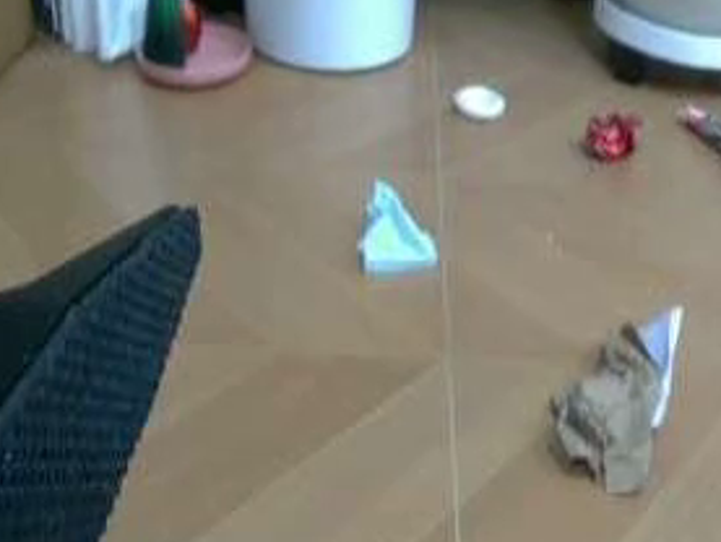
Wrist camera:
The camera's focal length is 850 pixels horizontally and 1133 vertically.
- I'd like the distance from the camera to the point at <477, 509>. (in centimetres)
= 84.4
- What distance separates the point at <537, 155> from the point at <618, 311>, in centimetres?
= 37.8
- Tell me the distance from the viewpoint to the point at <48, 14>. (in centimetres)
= 172.3
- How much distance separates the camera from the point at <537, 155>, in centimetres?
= 141.6
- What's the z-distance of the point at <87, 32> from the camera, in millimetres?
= 1635
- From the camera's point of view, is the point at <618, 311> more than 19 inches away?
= yep
